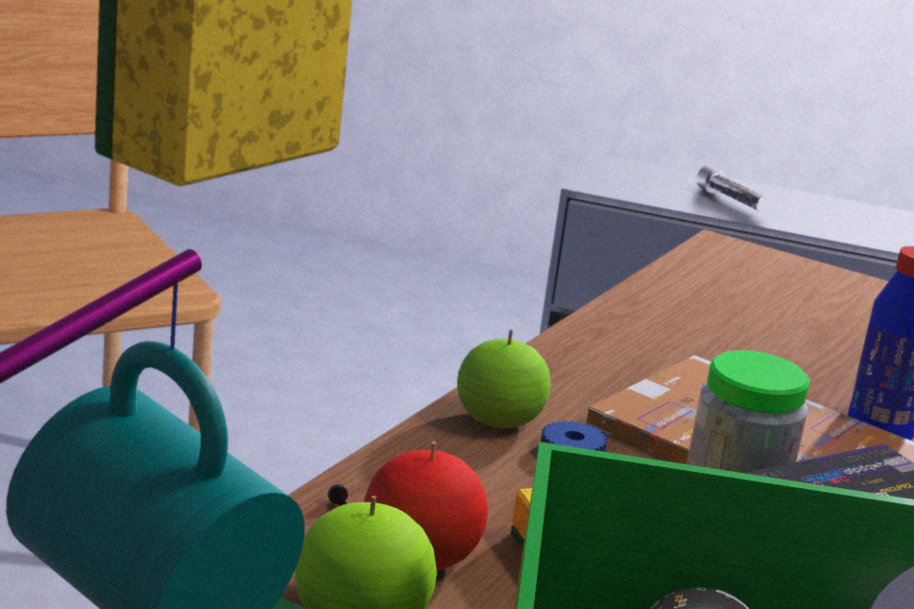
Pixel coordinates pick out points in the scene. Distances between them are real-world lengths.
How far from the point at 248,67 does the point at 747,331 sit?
0.92 m

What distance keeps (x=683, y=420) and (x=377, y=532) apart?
0.34m

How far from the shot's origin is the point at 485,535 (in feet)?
3.03

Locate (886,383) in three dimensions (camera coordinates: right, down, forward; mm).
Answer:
(297, 54, 1089)

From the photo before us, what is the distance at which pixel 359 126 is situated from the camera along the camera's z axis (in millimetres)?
3805

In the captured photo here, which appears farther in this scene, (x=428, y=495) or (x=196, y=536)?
(x=428, y=495)

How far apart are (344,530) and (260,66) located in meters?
0.42

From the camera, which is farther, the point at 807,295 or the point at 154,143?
the point at 807,295

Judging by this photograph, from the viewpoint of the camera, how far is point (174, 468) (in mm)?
569

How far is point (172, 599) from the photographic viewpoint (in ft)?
1.81

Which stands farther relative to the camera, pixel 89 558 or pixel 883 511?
pixel 883 511

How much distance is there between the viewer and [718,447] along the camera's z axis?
924 millimetres

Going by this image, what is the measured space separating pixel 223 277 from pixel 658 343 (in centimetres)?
243.7

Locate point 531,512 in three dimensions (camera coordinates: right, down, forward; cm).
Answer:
(3.4, 9.4, 70.9)

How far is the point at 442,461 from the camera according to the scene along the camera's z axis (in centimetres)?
86.5

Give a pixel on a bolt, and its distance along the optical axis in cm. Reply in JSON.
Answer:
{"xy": [338, 495], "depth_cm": 92.9}

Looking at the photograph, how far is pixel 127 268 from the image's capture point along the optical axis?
2325mm

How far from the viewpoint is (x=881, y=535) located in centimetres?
76.7
